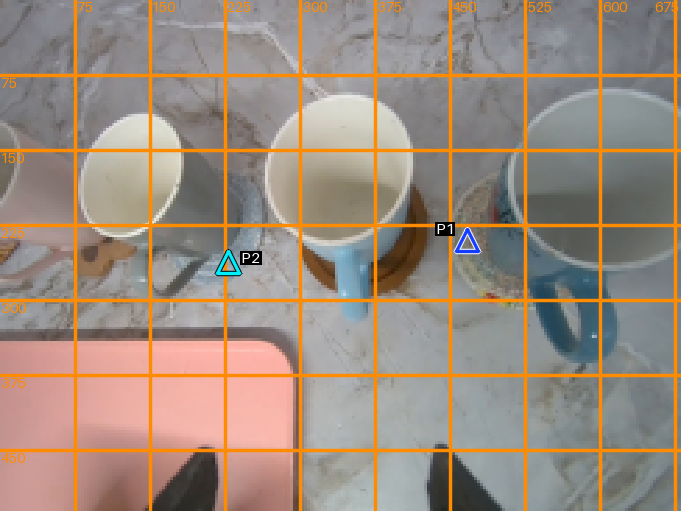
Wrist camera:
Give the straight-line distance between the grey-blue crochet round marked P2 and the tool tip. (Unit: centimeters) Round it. 23 cm.
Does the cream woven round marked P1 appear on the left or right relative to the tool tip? Right.
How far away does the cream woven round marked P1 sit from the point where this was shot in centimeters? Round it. 26 cm.
